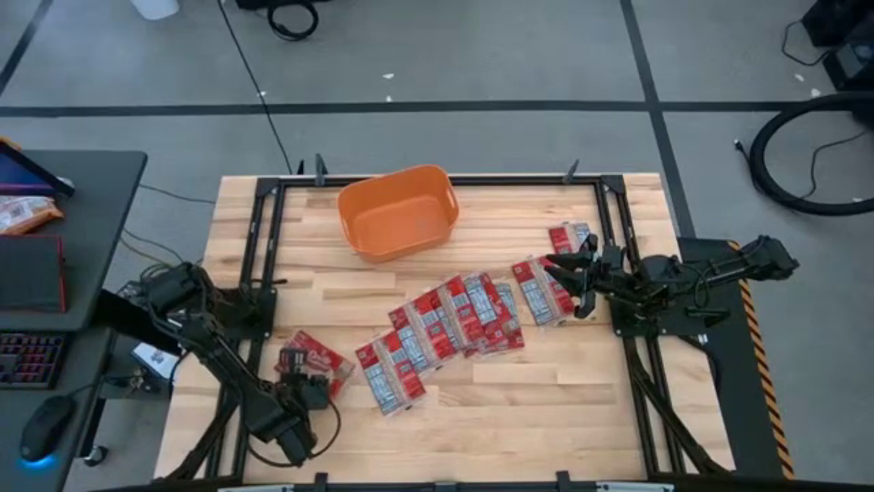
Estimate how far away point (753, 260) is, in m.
0.84
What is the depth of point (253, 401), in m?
0.69
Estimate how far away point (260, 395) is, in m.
0.69
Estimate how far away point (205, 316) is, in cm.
64.1
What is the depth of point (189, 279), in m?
0.65
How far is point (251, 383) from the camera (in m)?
0.69
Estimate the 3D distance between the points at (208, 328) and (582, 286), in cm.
64.3
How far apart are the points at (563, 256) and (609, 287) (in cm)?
10.5
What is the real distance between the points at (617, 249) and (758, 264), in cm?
28.9
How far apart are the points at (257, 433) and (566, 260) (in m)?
0.64
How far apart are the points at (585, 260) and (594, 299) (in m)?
0.11
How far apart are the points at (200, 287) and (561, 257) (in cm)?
64.8
